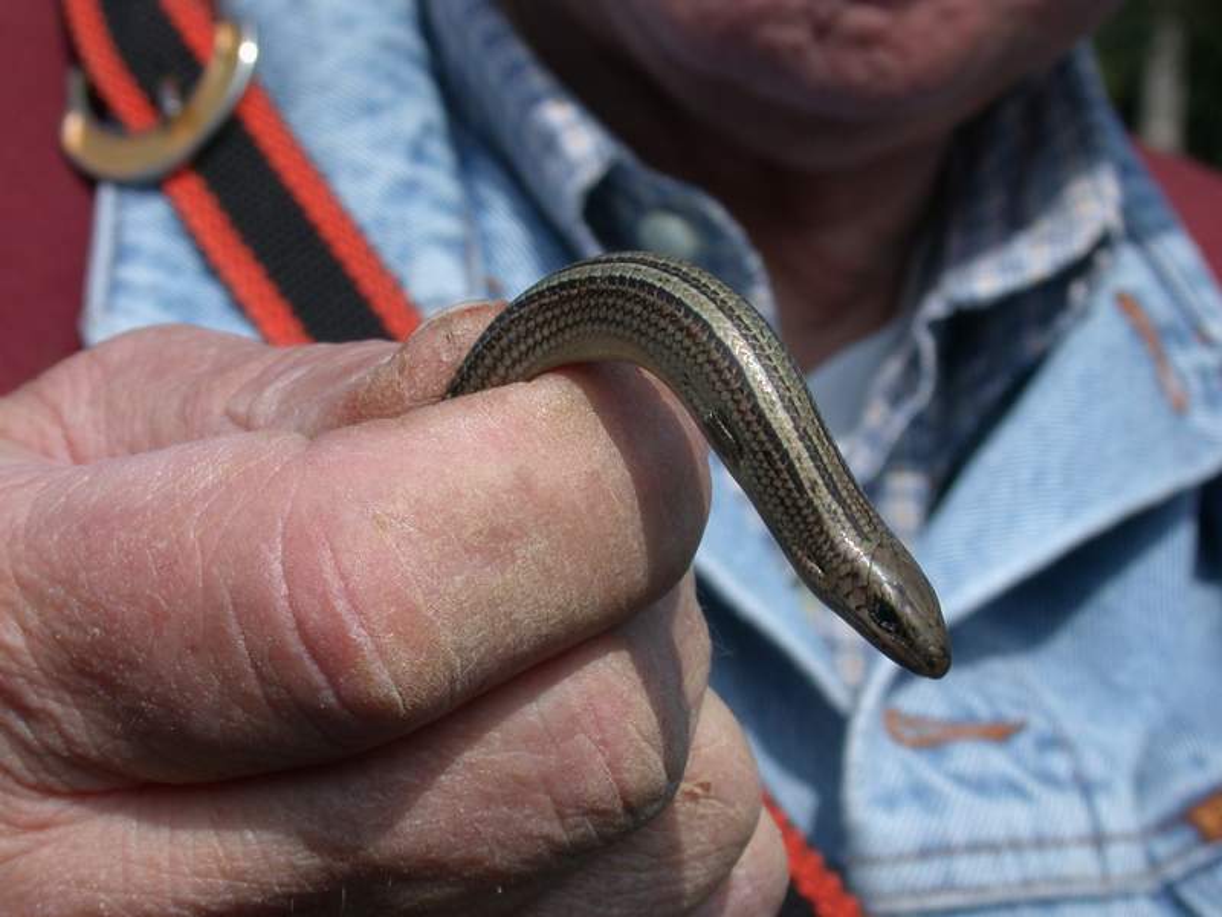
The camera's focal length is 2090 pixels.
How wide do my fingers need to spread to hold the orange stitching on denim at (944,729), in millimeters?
4 mm
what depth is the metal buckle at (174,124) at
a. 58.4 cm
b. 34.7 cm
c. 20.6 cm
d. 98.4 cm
b. 34.7 cm
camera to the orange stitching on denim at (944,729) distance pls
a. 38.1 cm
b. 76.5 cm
a. 38.1 cm
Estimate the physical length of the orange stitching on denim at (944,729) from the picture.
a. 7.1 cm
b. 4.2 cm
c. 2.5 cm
c. 2.5 cm
